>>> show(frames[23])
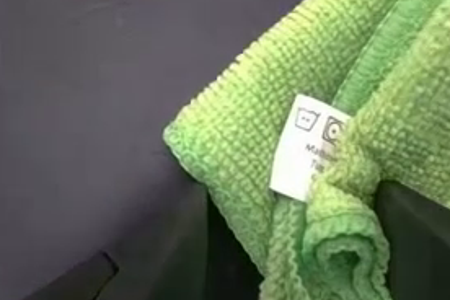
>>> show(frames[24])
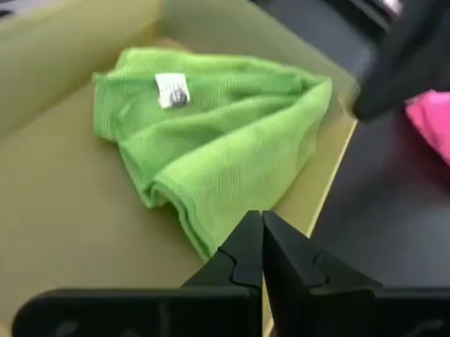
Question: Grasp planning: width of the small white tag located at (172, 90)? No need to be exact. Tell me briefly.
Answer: 20 mm wide.

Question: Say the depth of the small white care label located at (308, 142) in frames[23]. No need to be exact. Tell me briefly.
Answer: Close to 108 mm.

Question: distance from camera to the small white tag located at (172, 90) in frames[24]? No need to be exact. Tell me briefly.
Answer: 222 mm.

